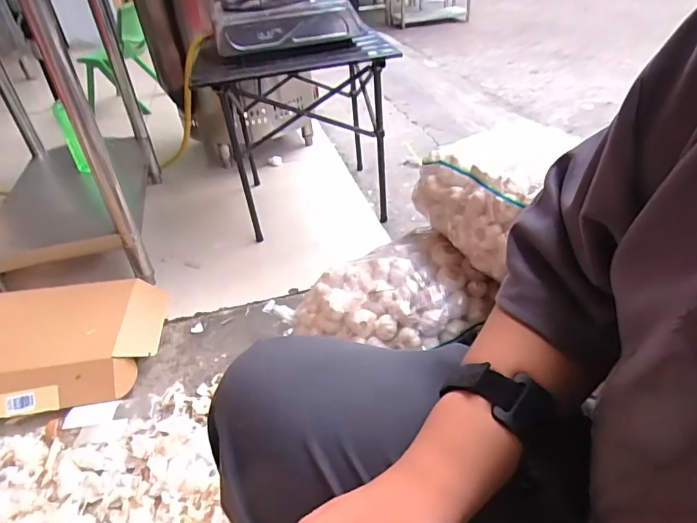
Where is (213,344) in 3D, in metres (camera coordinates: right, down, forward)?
(-0.313, 0.191, 1.077)

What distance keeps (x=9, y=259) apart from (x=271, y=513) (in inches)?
43.67

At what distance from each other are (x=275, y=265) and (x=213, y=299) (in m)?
0.208

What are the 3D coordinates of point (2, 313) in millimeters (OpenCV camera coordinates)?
(-774, 117, 1040)

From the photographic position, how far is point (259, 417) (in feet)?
1.162

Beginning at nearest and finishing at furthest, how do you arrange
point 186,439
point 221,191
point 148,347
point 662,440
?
point 662,440, point 186,439, point 148,347, point 221,191

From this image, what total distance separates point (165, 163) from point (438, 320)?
1.338m

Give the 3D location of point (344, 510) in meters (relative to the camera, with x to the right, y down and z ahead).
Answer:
(-0.002, 0.140, 0.262)

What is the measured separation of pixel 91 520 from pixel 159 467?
0.408 ft

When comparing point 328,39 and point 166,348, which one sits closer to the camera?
point 166,348

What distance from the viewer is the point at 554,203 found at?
0.342m

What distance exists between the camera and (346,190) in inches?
67.57

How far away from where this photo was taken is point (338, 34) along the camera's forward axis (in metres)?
1.184

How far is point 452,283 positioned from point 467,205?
0.459ft

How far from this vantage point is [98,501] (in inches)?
30.85

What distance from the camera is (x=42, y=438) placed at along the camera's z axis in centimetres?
87.5

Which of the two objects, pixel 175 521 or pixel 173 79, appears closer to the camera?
pixel 175 521

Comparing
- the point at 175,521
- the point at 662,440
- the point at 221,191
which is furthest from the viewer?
the point at 221,191

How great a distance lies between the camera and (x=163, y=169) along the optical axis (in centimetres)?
174.6

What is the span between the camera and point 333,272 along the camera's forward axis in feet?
3.052

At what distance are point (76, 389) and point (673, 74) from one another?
1045 mm

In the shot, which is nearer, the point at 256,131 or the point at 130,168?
the point at 130,168

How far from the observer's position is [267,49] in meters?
1.169
